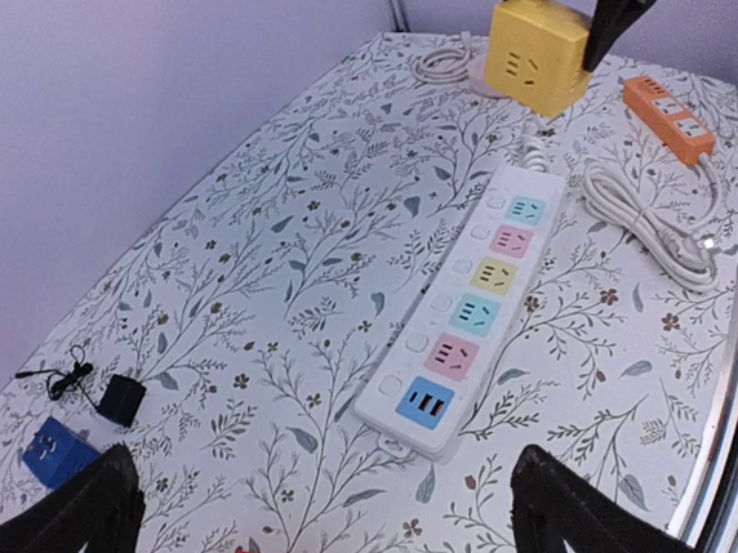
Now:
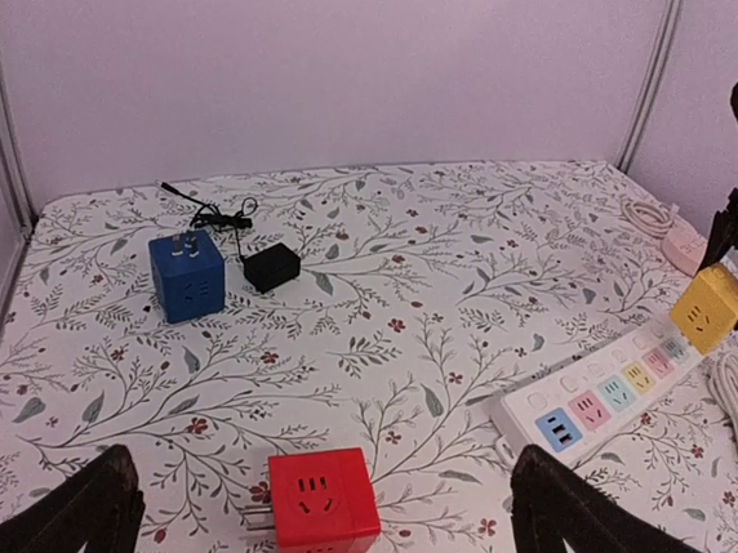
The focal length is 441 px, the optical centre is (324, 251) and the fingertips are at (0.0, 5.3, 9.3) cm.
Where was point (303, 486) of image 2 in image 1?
out of view
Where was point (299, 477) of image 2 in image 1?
out of view
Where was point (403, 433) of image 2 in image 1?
[293, 486]
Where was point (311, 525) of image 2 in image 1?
out of view
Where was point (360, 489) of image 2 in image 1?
out of view
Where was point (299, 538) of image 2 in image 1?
out of view
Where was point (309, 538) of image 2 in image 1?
out of view
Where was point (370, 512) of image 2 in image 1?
out of view
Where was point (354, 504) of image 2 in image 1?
out of view
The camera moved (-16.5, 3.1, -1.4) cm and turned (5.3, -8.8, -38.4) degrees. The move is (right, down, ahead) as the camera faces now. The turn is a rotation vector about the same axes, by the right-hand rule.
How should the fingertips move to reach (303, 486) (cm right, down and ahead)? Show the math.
Match in image 1: out of view, so can't triangulate
Depth ≈ 23.0 cm
Right of the camera ≈ -1.2 cm
Down from the camera ≈ 13.6 cm
From the fingertips = (right, down, depth) - fingertips = (-1.2, 13.6, 23.0) - (0.0, 5.3, 9.3) = (-1.2, 8.3, 13.7) cm
Between the fingers? no
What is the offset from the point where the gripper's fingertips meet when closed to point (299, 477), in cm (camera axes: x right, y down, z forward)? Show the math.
Match in image 1: out of view, so can't triangulate
Depth ≈ 23.5 cm
Right of the camera ≈ -1.4 cm
Down from the camera ≈ 13.3 cm
From the fingertips = (right, down, depth) - fingertips = (-1.4, 13.3, 23.5) - (0.0, 5.3, 9.3) = (-1.4, 8.0, 14.2) cm
Between the fingers? no
